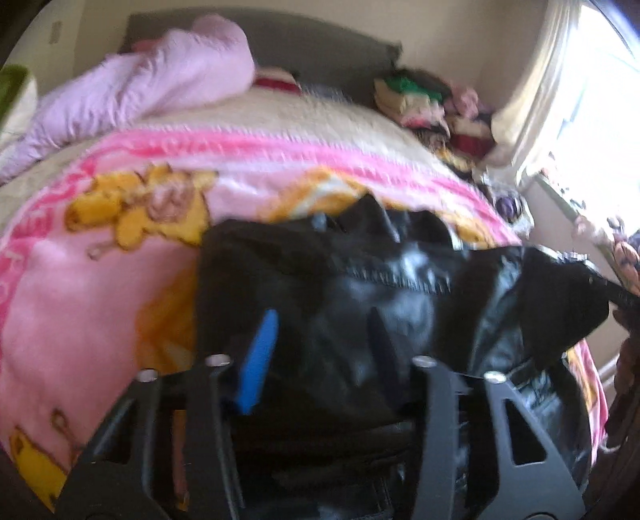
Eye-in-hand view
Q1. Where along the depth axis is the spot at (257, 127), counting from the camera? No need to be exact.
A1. 57 centimeters

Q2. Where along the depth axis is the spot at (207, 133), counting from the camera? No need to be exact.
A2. 41 centimeters

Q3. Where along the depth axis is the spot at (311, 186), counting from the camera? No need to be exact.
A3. 35 centimeters

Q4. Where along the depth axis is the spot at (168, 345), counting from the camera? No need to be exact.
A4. 14 centimeters

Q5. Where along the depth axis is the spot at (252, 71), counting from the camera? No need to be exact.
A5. 79 centimeters

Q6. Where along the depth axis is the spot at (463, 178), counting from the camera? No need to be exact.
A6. 142 centimeters

